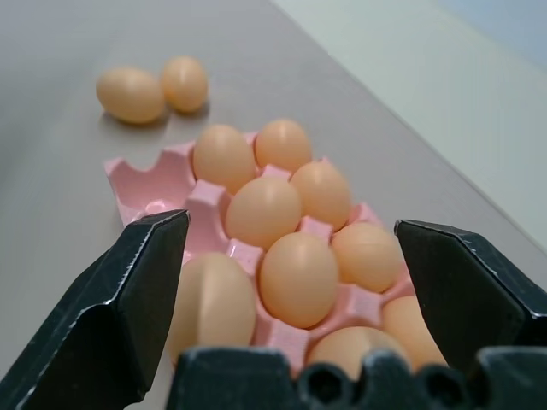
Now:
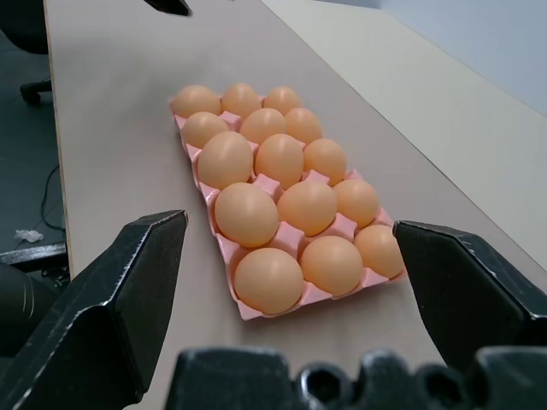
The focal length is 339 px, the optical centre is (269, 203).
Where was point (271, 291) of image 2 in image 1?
out of view
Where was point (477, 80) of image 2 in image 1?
[495, 47]
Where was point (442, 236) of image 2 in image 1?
on the gripper
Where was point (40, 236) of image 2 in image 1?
out of view
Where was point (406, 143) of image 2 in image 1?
[445, 161]
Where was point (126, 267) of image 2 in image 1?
on the gripper
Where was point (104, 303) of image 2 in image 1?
on the gripper
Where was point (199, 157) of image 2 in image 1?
hidden
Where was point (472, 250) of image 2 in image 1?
on the gripper
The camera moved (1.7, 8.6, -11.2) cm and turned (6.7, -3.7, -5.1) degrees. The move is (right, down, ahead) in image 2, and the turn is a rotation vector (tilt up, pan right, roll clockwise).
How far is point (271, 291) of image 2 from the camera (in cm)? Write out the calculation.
Same point in image 1: out of view, so can't triangulate
Estimated depth ≈ 19.2 cm
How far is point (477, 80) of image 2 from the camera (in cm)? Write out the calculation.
Same point in image 1: (495, 47)
Lens distortion: small
With the camera's turn undone = (495, 47) rotated by (-6.7, 3.7, 5.1) degrees = (529, 108)
Shift in x = 529 − 477 = 52 px
Pixels from centre = 529 − 269 = 260 px
Depth = (focal length × move right − pixels from centre × move ahead) / shift = (339 × 1.7 − 260 × (-11.2)) / 52 = (576.3 − (-2912)) / 52 = 3488.3 / 52 = 67.1 cm
